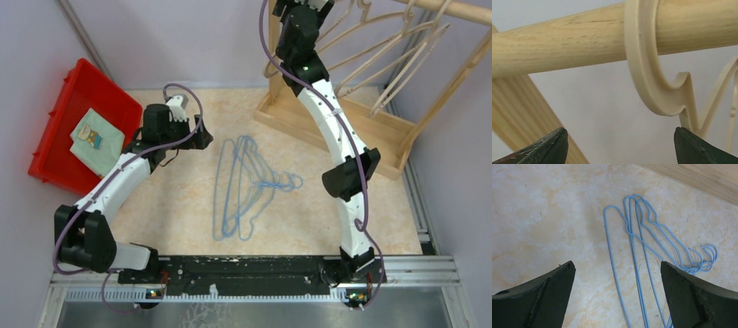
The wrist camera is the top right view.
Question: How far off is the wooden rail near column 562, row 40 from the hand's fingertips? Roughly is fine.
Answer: 67mm.

